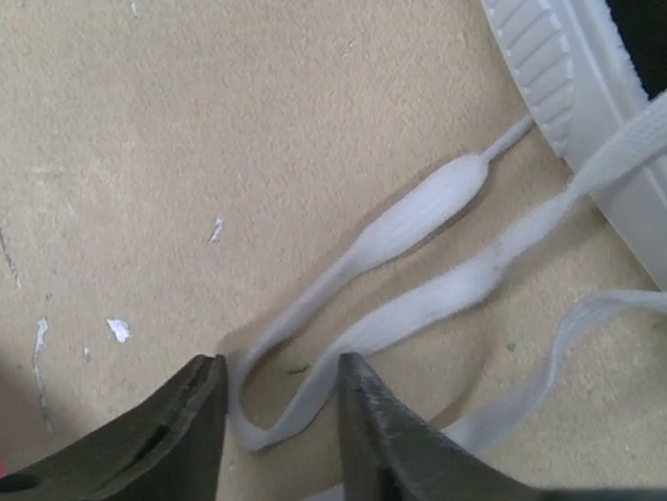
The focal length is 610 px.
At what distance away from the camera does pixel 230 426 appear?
0.154 meters

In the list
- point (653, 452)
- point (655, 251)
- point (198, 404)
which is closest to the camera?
point (198, 404)

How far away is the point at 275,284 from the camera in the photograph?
0.152m

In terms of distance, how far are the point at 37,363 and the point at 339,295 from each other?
0.271ft

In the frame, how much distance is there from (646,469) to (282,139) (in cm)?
12.0

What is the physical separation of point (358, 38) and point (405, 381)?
0.085 meters

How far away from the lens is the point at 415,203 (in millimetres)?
147

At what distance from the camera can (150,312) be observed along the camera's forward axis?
0.154 metres

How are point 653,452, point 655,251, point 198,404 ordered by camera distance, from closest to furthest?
point 198,404
point 655,251
point 653,452

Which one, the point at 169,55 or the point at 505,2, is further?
the point at 169,55

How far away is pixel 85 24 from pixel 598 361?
0.153 m

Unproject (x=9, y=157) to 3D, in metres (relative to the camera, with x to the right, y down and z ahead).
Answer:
(-0.085, -0.024, 0.156)

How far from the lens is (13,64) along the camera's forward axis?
0.154m

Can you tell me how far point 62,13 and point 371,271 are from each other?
0.102 meters

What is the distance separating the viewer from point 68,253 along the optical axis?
0.510ft

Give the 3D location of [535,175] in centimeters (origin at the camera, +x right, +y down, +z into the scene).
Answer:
(4.8, -1.8, 14.6)

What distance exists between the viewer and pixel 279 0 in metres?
0.149

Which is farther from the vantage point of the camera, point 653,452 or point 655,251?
point 653,452

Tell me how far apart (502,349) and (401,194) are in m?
0.045

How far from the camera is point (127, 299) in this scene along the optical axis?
155mm

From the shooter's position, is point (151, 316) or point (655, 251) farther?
point (151, 316)

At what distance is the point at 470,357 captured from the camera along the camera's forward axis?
0.490 feet

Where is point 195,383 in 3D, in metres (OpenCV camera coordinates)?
(-0.027, 0.026, 0.117)
